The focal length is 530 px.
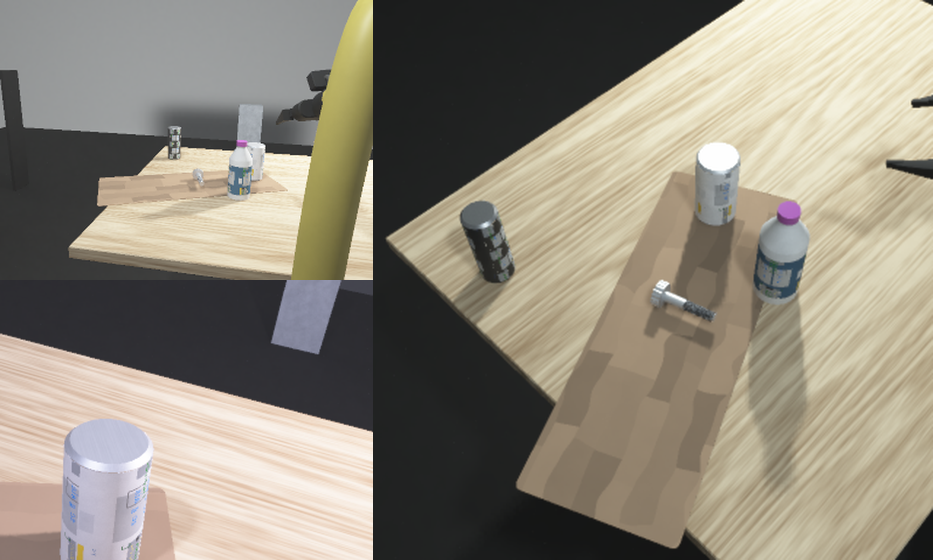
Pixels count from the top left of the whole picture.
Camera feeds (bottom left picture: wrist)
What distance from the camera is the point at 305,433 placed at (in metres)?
0.677

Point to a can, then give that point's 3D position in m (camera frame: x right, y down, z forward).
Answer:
[103,500], at (-0.059, 0.057, 0.374)

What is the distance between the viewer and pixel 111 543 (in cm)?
39.8

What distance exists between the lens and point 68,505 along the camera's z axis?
39.1 cm

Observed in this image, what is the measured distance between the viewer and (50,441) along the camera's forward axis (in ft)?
1.908

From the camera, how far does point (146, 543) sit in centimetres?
47.2

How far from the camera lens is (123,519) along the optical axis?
1.279 feet
